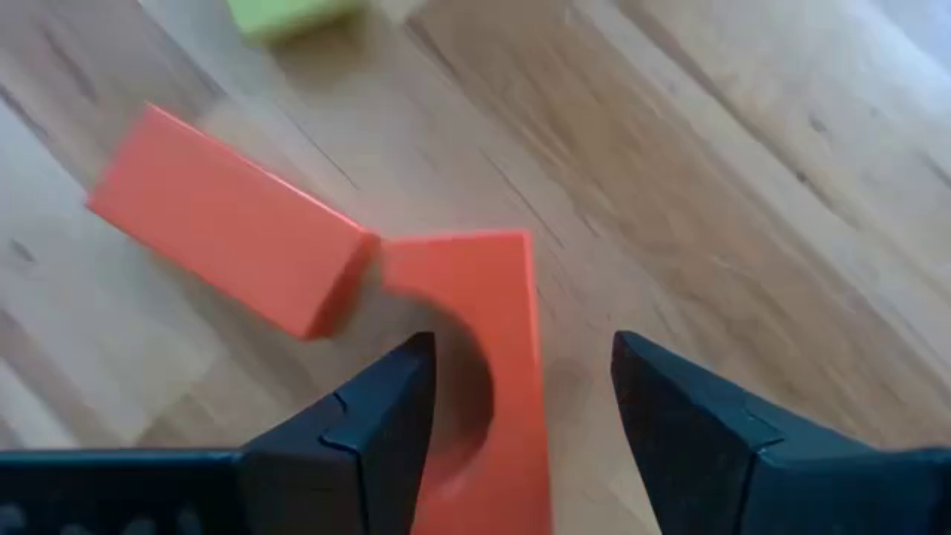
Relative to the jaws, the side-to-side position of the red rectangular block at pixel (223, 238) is 7 cm left.
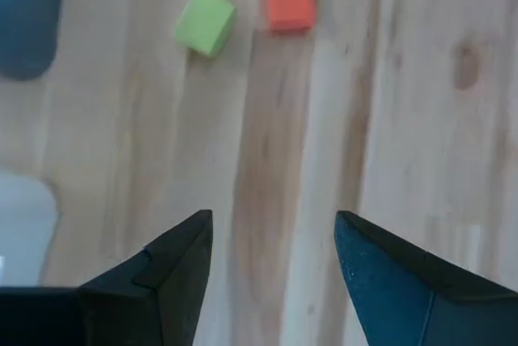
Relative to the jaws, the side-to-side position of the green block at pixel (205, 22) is 4 cm left.
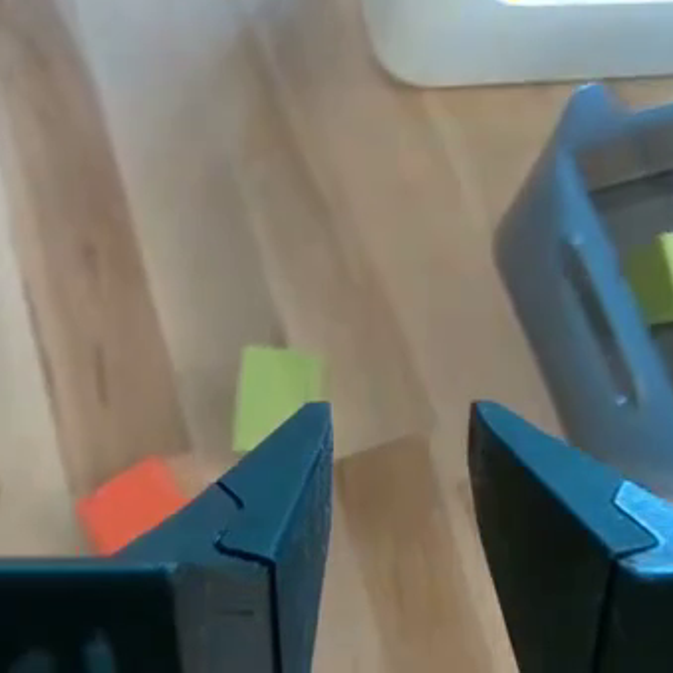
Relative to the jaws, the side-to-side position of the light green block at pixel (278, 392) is 3 cm left.
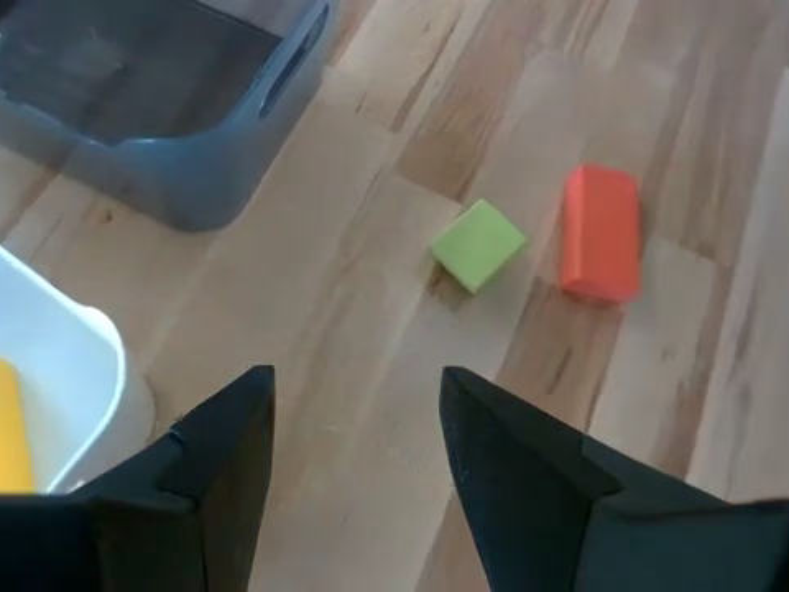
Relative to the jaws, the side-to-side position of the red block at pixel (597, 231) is 12 cm right.
